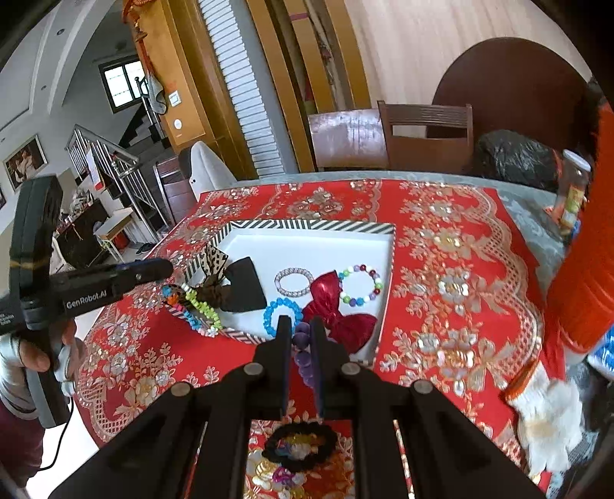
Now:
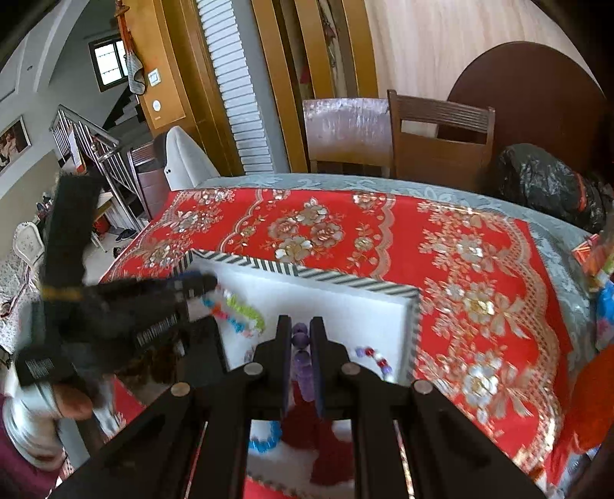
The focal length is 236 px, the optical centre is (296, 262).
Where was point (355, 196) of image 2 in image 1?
[352, 183]
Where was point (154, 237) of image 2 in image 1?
[192, 225]
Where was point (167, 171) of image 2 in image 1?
[192, 181]
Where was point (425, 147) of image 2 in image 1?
[414, 146]
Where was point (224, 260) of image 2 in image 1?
[256, 226]
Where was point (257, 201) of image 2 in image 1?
[277, 193]
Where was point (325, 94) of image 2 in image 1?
[326, 108]
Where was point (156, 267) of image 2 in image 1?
[198, 242]
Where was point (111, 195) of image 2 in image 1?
[131, 210]
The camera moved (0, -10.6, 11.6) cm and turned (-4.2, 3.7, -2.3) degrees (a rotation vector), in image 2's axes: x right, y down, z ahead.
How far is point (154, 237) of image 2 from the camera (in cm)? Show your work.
In image 1: (192, 225)
Lens distortion: too large to triangulate
Estimated depth: about 47.2 cm
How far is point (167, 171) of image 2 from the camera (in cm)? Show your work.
In image 1: (192, 181)
Lens distortion: too large to triangulate
Estimated depth: about 87.8 cm
